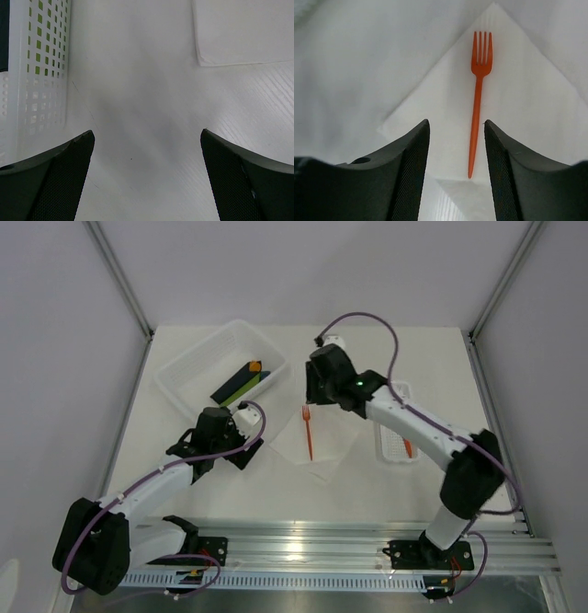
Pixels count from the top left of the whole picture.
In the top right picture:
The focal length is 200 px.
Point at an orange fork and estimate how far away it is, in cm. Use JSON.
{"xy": [477, 104], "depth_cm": 24.1}
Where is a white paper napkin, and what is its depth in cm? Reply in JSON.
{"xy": [533, 104], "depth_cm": 23.2}
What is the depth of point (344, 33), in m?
0.249
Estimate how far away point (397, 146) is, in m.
0.094
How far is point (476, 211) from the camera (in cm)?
27.9
